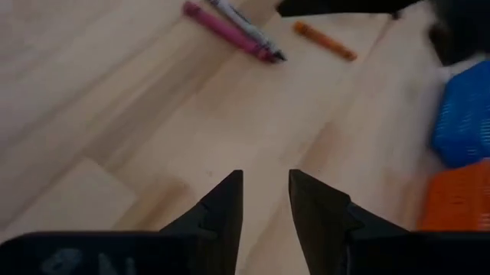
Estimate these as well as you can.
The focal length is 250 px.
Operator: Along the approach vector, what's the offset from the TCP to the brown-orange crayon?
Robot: 19.3 centimetres
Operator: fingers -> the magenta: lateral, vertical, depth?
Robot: 2.8 centimetres to the left; 7.1 centimetres up; 13.7 centimetres forward
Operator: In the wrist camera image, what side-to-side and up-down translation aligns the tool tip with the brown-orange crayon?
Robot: 7.5 centimetres to the right; 6.4 centimetres up
